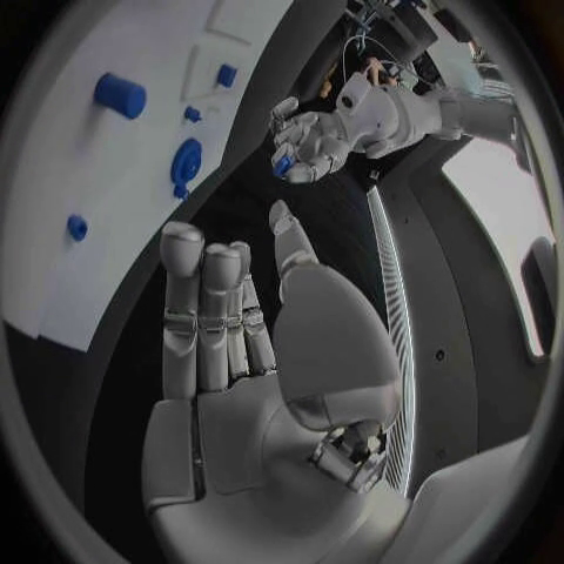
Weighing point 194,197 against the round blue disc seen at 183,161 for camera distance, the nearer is the round blue disc seen at 183,161.
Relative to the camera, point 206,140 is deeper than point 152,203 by 4.3 centimeters.
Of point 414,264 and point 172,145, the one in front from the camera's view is point 172,145.
